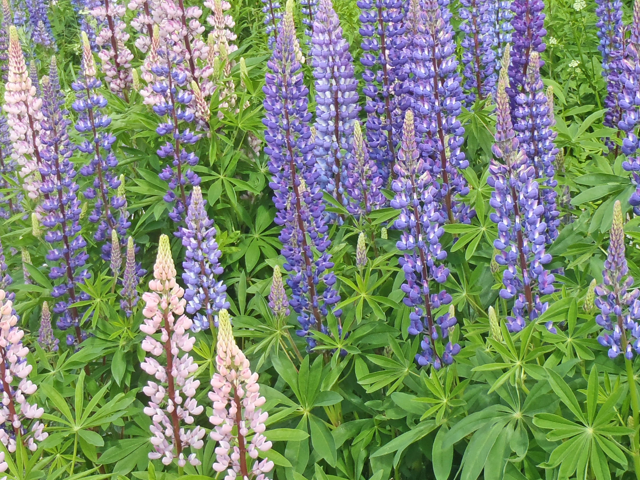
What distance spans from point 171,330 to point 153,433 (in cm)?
33

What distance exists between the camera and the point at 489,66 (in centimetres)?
418

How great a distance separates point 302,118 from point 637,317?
65.5 inches

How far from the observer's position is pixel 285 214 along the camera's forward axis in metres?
3.38

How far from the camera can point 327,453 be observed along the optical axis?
2.72 metres

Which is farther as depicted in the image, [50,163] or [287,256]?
[50,163]

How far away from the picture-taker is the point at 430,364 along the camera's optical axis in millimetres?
2872

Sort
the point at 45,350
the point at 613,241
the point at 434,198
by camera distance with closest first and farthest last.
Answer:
the point at 613,241, the point at 434,198, the point at 45,350

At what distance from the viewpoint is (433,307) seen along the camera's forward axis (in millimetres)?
2925

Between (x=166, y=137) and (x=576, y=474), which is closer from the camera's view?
(x=576, y=474)

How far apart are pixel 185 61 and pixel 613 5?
2198 mm

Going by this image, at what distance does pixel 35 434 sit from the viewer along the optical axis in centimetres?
275

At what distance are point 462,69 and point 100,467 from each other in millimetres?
2463

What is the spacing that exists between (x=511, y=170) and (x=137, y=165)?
231cm

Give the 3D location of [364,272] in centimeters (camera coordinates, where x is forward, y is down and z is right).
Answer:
(318, 11, 16)

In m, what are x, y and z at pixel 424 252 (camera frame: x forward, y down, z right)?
(2.85, 0.04, 0.33)

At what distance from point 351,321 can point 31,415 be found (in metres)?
1.11

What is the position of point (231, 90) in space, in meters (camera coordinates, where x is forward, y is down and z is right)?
(4.31, -0.71, -0.42)

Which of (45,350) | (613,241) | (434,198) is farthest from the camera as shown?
(45,350)

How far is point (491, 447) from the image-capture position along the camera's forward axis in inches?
95.5

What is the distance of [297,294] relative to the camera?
3.29 metres

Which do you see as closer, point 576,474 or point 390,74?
point 576,474

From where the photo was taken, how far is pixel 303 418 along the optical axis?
290cm
